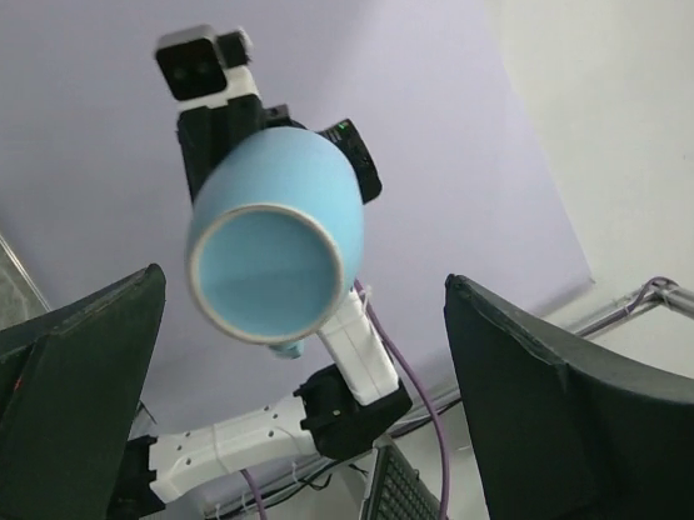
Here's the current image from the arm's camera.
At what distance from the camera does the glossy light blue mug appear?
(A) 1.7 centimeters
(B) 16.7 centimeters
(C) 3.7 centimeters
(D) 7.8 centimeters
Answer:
(B)
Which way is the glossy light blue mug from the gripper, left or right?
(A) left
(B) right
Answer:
(A)
